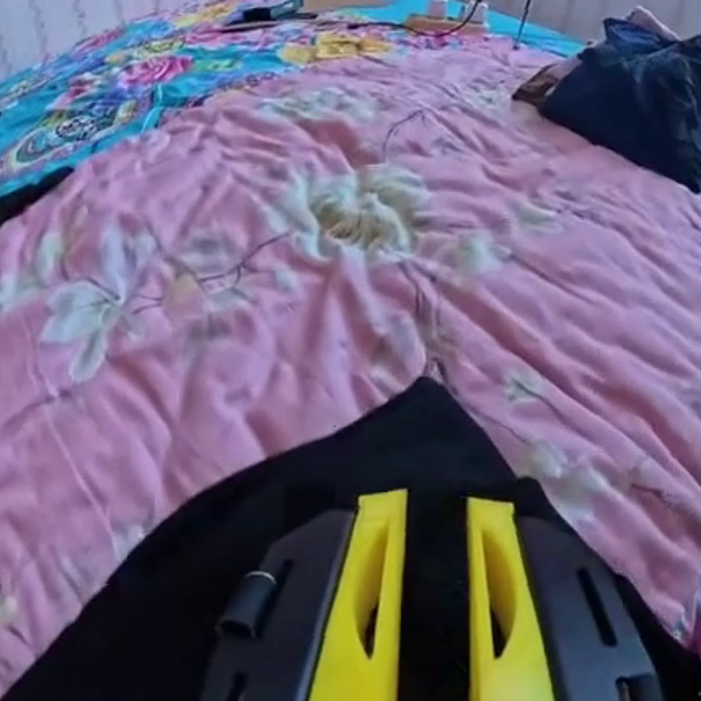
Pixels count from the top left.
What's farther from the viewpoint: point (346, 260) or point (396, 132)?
point (396, 132)
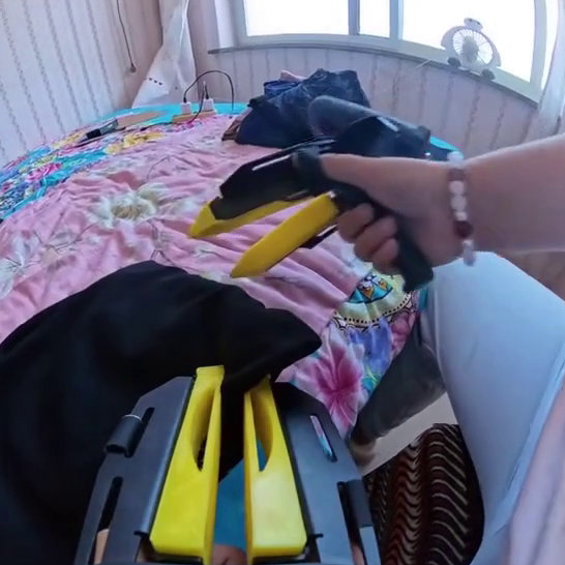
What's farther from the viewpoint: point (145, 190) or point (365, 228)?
point (145, 190)
